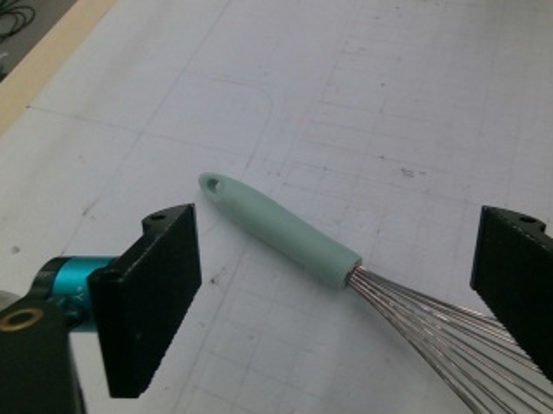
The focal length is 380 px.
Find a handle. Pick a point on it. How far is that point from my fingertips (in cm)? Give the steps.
Where the fingertips would meet: at (331, 233), depth ≈ 11.4 cm
Handle: at (279, 230), depth ≈ 22.6 cm
Ahead = object depth − fingertip depth = 22.6 − 11.4 = 11.2 cm
Right of the fingertips ≈ -2.2 cm
Down from the fingertips ≈ 0.5 cm
Total distance = √(ahead² + right² + down²) = √(11.2² + (-2.2)² + 0.5²) = 11.4 cm
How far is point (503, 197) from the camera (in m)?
0.239
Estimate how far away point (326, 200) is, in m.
0.255
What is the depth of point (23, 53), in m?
1.490
